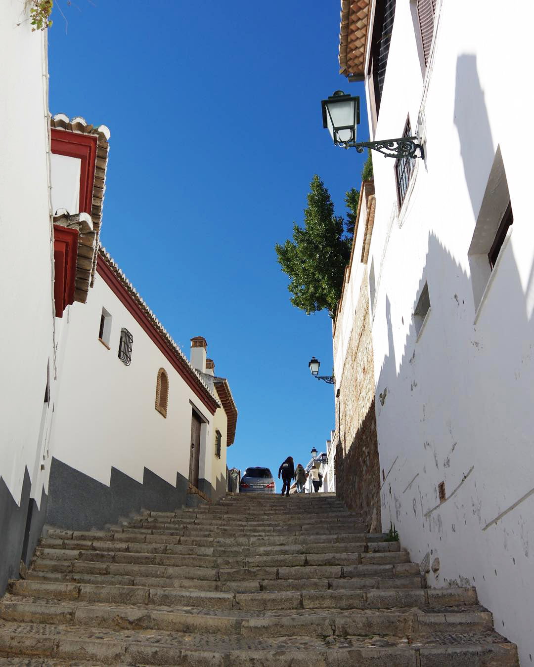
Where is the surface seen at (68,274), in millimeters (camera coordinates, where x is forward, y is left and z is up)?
(6824, 2291, 676)

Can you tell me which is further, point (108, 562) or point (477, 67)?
point (108, 562)

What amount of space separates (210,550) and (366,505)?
357 cm

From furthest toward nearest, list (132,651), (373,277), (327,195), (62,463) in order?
(327,195) > (373,277) > (62,463) > (132,651)

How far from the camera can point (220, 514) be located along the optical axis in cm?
1101

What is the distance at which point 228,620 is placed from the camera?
4461mm

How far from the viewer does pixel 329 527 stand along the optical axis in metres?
8.77

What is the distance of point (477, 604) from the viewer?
14.9 feet

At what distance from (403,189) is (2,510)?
5733 millimetres

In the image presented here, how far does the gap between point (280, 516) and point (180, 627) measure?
19.7 feet

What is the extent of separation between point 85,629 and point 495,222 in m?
4.42

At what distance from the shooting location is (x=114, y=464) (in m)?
10.0

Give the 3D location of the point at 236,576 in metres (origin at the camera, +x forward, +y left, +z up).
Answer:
(5.82, 0.30, -2.39)

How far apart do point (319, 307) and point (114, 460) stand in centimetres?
1080

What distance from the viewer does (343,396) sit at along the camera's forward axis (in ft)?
47.9

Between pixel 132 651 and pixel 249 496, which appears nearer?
pixel 132 651

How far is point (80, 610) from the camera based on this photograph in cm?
471

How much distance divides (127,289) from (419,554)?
712 centimetres

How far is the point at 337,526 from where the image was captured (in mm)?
8938

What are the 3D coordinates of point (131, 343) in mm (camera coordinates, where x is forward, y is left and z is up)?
(11320, 2589, -185)

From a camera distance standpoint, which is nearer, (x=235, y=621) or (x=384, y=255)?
(x=235, y=621)

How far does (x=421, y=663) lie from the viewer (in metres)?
3.73

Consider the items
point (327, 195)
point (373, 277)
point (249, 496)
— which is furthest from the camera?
point (327, 195)
